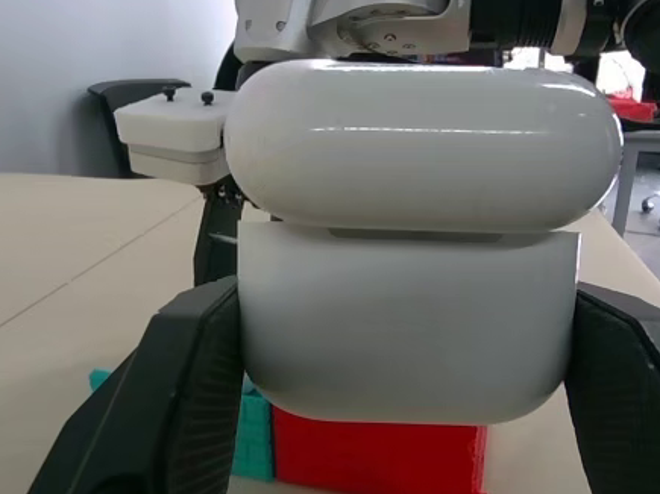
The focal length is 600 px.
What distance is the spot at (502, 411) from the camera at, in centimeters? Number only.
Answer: 8.4
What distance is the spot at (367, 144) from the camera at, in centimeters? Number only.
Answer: 7.7
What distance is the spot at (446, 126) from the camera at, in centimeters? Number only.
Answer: 7.7
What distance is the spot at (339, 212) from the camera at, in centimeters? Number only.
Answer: 8.1
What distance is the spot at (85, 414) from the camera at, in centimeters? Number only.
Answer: 6.6
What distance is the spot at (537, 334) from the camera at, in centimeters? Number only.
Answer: 8.2
